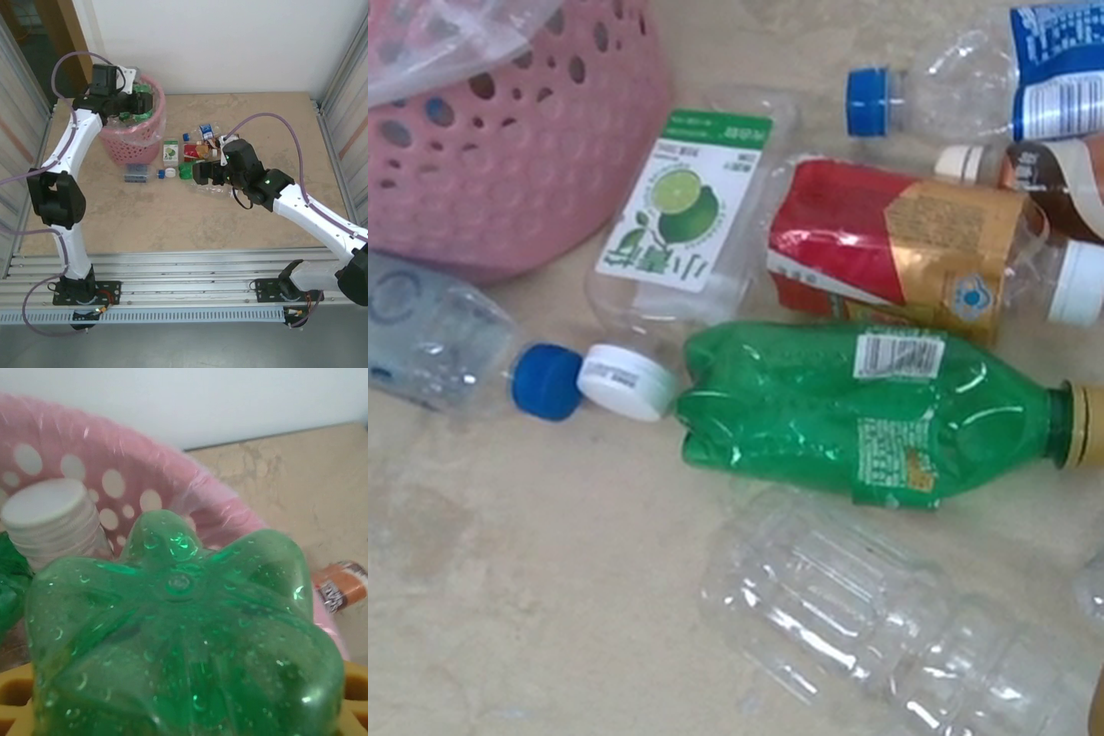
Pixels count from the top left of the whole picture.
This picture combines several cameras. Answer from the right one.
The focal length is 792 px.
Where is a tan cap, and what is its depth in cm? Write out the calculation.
Position in the image: (1096, 426)
Endpoints: (1094, 466), (1100, 388)
Apparent span = sqrt((1100 - 1094)^2 + (466 - 388)^2) = 78 px
True span ≈ 2.7 cm
Distance = focal length * true span / apparent span = 792 * 2.7 / 78 = 27.4 cm
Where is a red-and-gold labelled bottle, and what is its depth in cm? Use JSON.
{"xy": [900, 251], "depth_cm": 29.1}
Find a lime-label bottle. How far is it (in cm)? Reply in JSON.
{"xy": [689, 221], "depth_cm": 34.0}
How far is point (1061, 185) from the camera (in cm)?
30.2
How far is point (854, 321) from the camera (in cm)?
30.0
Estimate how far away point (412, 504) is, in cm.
37.0
